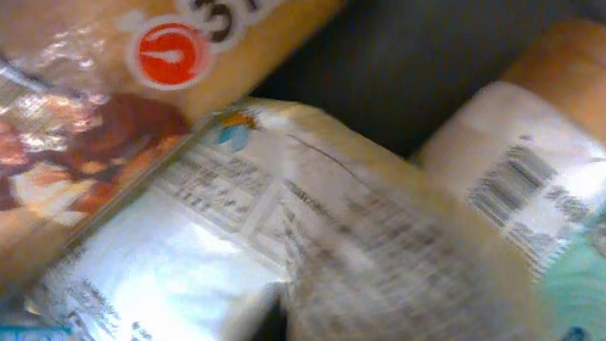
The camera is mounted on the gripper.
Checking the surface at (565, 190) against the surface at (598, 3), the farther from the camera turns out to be the surface at (598, 3).
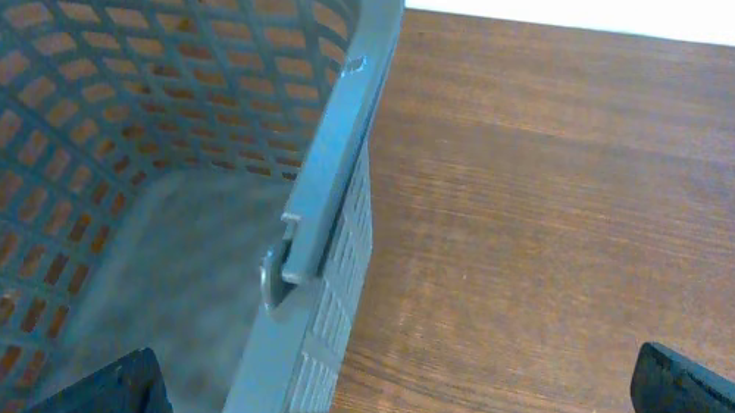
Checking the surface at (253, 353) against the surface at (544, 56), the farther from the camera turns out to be the surface at (544, 56).
